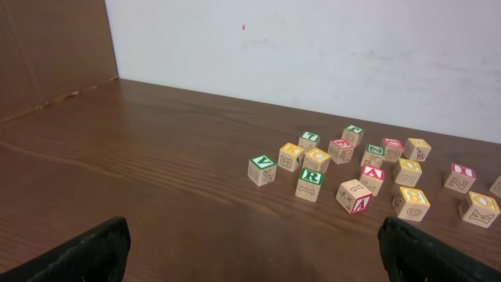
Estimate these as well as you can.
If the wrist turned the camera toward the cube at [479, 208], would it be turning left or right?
Right.

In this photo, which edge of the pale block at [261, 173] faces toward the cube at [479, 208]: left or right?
Right.

